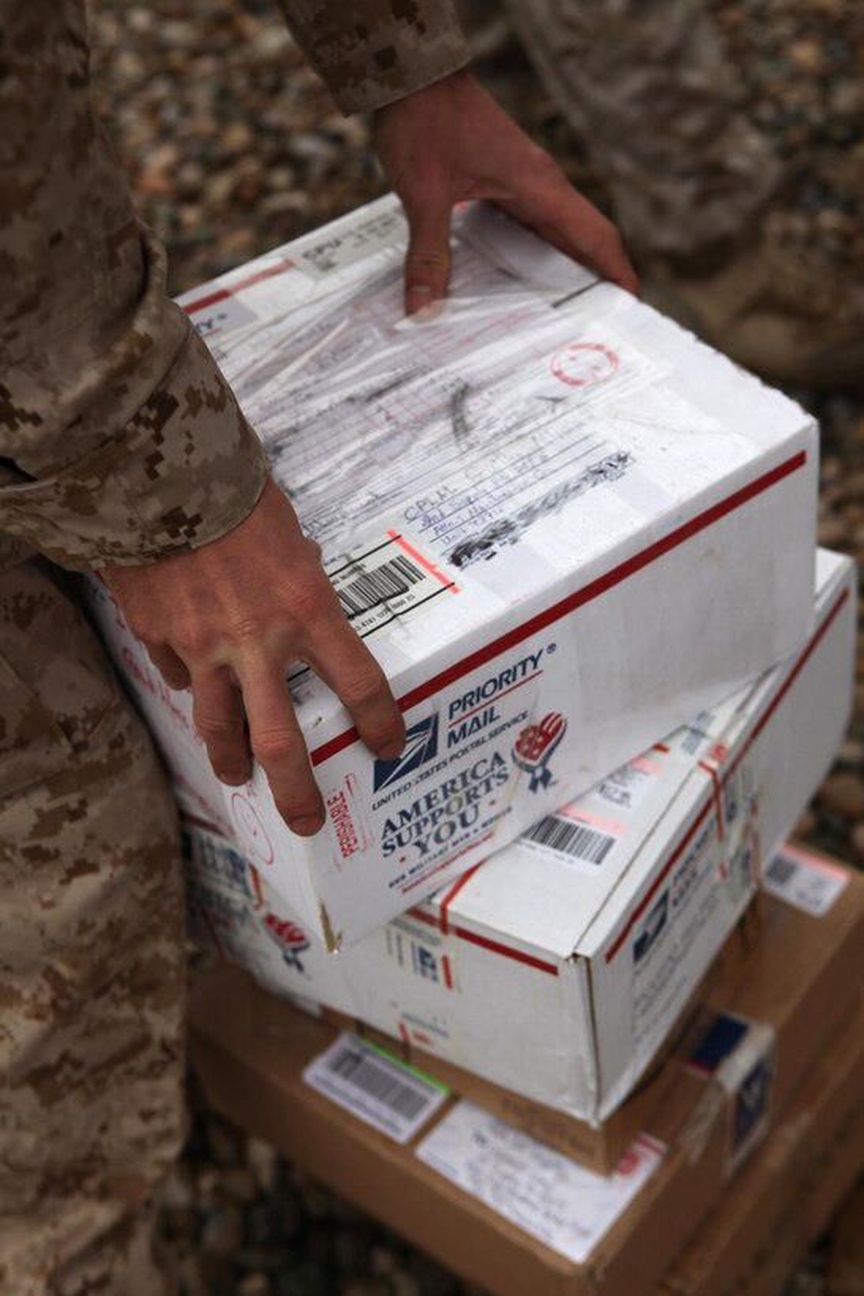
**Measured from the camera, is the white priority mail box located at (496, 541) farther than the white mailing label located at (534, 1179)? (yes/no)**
No.

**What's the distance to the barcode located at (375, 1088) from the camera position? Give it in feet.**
5 feet.

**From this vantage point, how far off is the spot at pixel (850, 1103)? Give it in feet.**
5 feet.

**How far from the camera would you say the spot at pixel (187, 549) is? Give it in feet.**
4 feet.

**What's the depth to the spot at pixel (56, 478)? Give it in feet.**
4 feet.

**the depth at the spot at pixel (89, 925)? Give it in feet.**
4 feet.

